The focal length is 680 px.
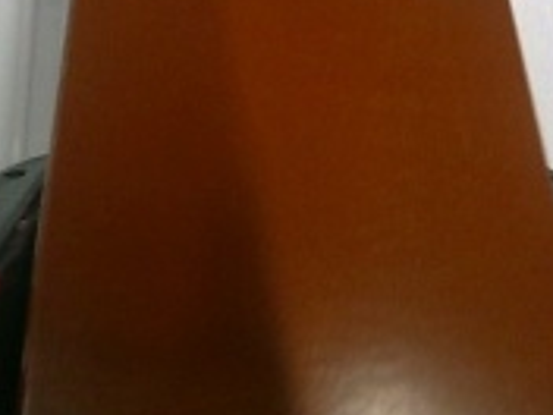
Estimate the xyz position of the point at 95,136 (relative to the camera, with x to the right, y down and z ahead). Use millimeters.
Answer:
(-20, -8, 74)

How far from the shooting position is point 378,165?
76mm

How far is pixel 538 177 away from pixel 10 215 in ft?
0.206

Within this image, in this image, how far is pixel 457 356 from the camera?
0.070 metres

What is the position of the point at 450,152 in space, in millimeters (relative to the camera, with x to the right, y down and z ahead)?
(19, -6, 78)

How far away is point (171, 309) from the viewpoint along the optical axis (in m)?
0.068

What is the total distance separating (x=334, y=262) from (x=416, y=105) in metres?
0.021

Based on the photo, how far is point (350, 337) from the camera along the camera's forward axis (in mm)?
69

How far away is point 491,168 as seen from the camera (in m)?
0.078

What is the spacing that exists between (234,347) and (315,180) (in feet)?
0.066

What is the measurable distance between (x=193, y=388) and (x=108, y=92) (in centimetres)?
3.4

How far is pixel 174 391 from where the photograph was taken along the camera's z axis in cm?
6.6

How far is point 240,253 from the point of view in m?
0.071

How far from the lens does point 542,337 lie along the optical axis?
2.83 inches

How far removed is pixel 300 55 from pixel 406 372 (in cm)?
3.7

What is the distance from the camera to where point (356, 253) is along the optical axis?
0.073 meters

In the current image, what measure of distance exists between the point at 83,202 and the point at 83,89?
0.046 ft

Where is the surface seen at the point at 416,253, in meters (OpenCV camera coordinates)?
(0.014, 0.005, 0.073)
